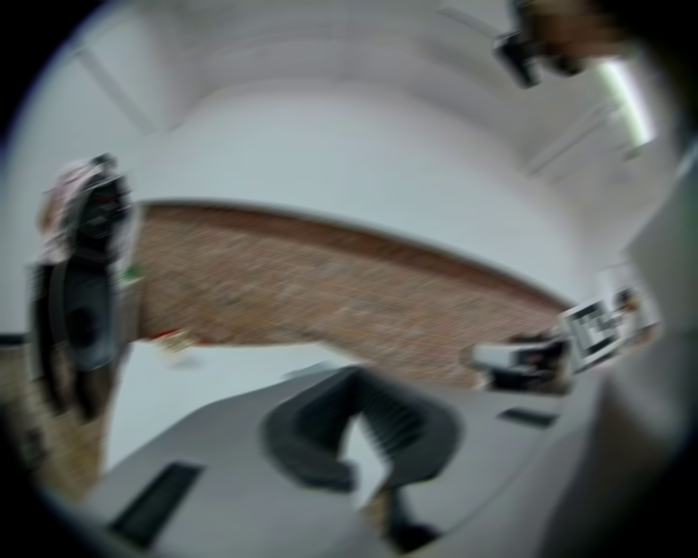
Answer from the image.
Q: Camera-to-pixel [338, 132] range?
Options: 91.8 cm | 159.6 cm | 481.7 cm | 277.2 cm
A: 91.8 cm
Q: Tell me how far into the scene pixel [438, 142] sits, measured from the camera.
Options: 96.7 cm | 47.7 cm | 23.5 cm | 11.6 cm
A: 96.7 cm
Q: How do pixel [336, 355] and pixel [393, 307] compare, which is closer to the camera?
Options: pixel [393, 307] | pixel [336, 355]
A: pixel [336, 355]
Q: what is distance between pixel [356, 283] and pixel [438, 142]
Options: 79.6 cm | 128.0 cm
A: 128.0 cm
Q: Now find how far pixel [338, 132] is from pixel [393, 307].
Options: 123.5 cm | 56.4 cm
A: 123.5 cm
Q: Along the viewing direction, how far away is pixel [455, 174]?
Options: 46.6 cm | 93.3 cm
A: 93.3 cm
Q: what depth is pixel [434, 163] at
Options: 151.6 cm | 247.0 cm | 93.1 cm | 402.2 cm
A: 93.1 cm
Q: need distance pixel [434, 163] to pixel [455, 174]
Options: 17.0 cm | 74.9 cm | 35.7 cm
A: 17.0 cm
